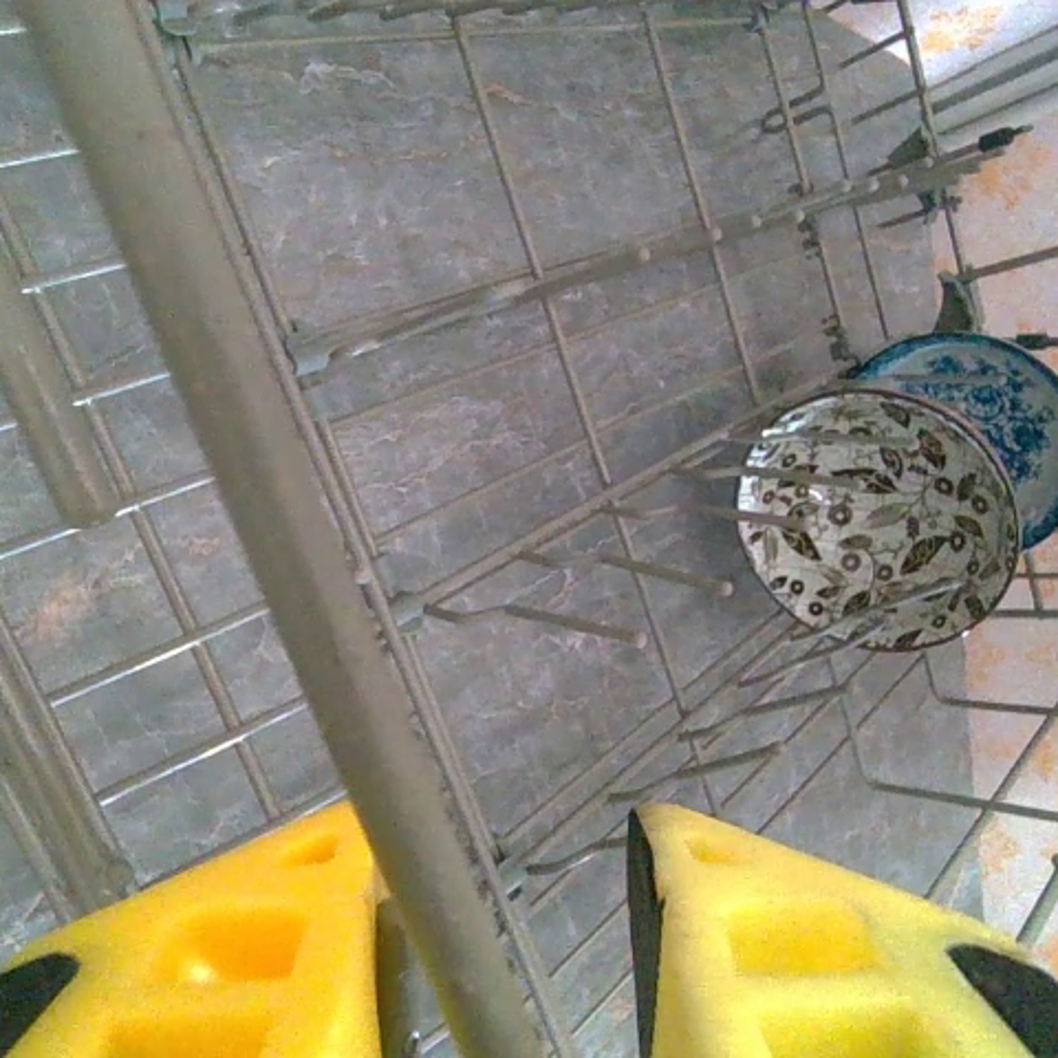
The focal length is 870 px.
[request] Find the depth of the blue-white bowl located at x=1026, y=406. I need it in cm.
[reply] About 39.9 cm from the camera.
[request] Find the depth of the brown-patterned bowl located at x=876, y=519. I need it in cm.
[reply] About 40.8 cm from the camera.
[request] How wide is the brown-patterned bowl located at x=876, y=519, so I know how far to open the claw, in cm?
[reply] Best guess: 12.3 cm.
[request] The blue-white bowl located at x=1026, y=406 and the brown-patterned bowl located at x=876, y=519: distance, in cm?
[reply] 8.5 cm
